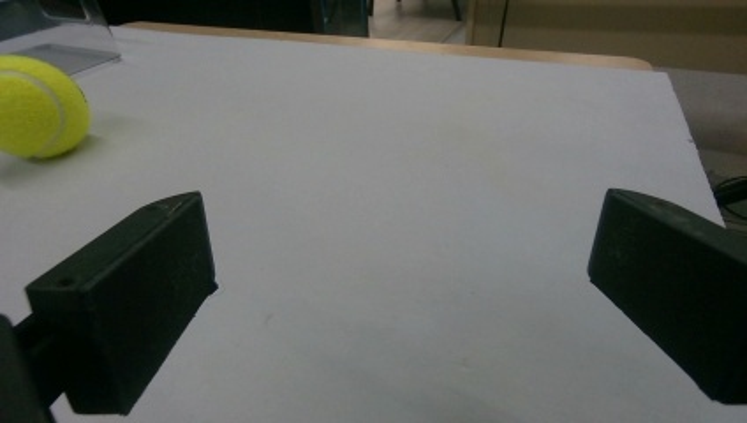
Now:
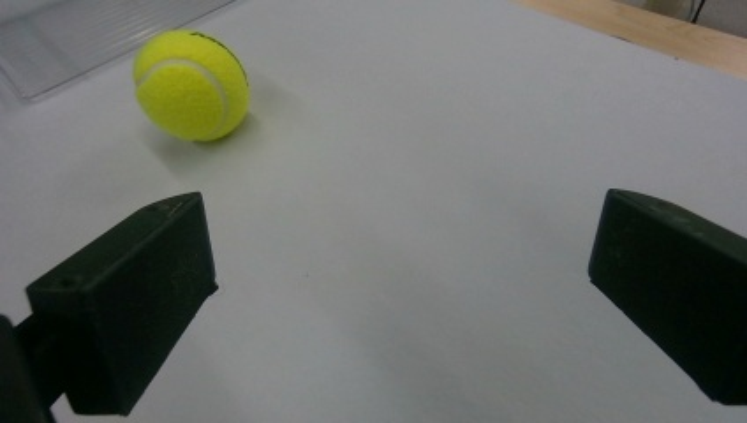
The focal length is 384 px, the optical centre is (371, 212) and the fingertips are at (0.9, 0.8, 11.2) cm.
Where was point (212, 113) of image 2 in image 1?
[47, 118]
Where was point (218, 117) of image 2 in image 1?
[55, 123]
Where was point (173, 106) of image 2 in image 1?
[2, 111]
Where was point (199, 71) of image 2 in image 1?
[29, 80]
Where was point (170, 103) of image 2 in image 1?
out of view
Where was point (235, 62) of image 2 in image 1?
[69, 79]
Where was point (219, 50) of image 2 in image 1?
[49, 67]
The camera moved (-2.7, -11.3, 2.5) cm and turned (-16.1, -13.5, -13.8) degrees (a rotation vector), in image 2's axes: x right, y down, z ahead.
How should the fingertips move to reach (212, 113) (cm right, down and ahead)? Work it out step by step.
In image 1: (47, 118)
Lens distortion: small
Corrected for the turn = (47, 118) rotated by (16.1, 13.5, 13.8) degrees = (189, -49)
Disparity in y = -49 - 113 = -162 px
Pixels from centre = -49 - 212 = -261 px
Depth = (focal length * move down - pixels from centre * move ahead) / disparity = (384 * (-11.3) - (-261) * 2.5) / (-162) = (-4339.2 - (-652.5)) / (-162) = -3686.7 / (-162) = 22.8 cm
Right of the camera = (x - centre x) * depth / focal length = (212 - 371) * 22.8 / 384 = -9.4 cm
Down from the camera = (y - centre y) * depth / focal length = (113 - 212) * 22.8 / 384 = -5.9 cm
Offset = (right, down, depth) - fingertips = (-9.4, -5.9, 22.8) - (0.9, 0.8, 11.2) = (-10.3, -6.7, 11.6) cm
Is that point where the fingertips would close? no
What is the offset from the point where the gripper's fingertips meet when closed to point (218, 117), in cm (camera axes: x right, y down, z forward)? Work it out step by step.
In image 1: (55, 123)
Lens distortion: small
Corrected for the turn = (55, 123) rotated by (16.1, 13.5, 13.8) degrees = (195, -42)
Disparity in y = -42 - 117 = -159 px
Pixels from centre = -42 - 212 = -254 px
Depth = (focal length * move down - pixels from centre * move ahead) / disparity = (384 * (-11.3) - (-254) * 2.5) / (-159) = (-4339.2 - (-635)) / (-159) = -3704.2 / (-159) = 23.3 cm
Right of the camera = (x - centre x) * depth / focal length = (218 - 371) * 23.3 / 384 = -9.3 cm
Down from the camera = (y - centre y) * depth / focal length = (117 - 212) * 23.3 / 384 = -5.8 cm
Offset = (right, down, depth) - fingertips = (-9.3, -5.8, 23.3) - (0.9, 0.8, 11.2) = (-10.2, -6.6, 12.1) cm
Is that point where the fingertips would close? no
